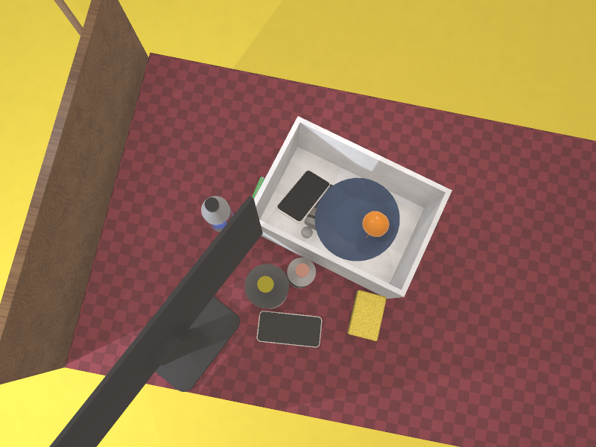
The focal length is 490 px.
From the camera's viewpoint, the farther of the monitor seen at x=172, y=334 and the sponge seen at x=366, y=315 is the sponge.
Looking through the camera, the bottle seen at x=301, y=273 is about 106.1 cm away.
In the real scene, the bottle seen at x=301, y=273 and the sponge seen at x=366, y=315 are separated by 22.3 cm, point to point.
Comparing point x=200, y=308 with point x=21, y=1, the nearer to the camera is point x=200, y=308.
